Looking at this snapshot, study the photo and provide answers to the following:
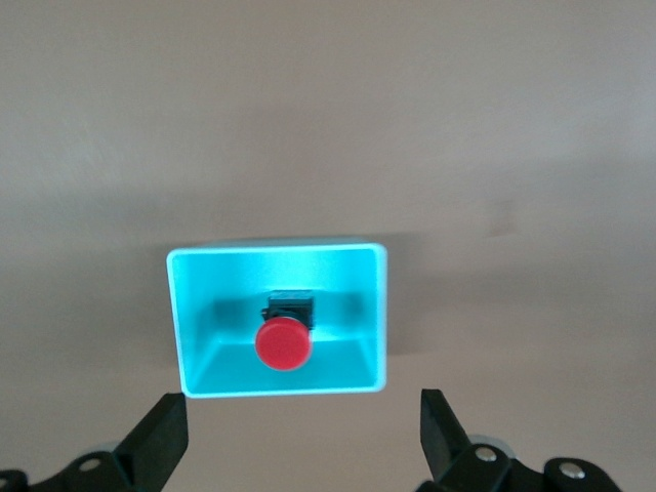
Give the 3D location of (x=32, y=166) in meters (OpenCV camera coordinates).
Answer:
(-0.234, -0.066, 0.308)

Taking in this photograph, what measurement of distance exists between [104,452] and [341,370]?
0.694 ft

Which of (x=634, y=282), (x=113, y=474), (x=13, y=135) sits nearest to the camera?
(x=113, y=474)

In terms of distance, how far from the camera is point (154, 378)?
1.145 ft

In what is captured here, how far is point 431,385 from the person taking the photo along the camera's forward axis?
36.0 cm

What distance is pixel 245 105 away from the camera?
30.4 cm

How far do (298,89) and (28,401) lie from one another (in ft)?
1.17

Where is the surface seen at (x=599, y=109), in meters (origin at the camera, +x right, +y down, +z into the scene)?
(0.213, -0.112, 0.313)

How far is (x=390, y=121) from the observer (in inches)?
12.20

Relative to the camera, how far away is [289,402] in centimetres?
35.9

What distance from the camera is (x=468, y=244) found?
333 mm

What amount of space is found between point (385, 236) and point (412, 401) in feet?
0.51

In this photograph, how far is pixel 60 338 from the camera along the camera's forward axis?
33.8 cm

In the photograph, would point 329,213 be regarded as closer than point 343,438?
Yes

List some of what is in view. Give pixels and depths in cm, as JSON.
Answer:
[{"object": "small red-capped push button", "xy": [282, 344], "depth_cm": 26.3}]

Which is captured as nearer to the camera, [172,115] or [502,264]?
[172,115]

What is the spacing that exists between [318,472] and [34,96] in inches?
15.63

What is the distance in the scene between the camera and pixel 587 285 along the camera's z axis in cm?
34.4
